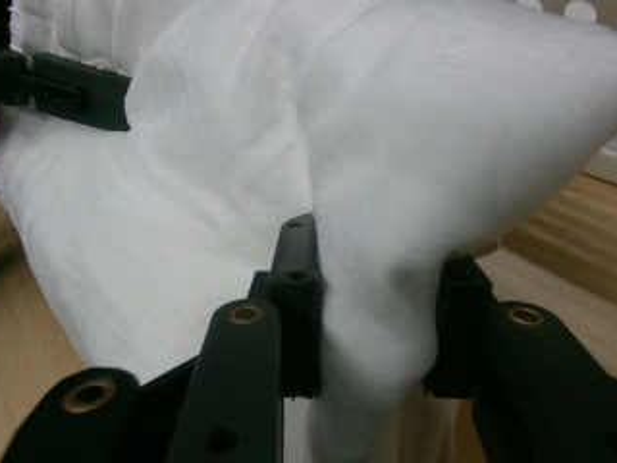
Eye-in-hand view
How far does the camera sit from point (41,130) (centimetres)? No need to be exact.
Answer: That's 19 cm.
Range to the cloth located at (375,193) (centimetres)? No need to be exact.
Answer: That's 8 cm.
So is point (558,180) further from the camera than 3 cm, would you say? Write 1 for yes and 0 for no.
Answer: 1
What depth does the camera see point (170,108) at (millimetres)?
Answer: Looks like 159 mm.
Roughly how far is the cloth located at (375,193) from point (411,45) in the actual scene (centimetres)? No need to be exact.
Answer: The distance is about 3 cm.
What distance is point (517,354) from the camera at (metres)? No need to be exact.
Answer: Estimated at 0.06 m.
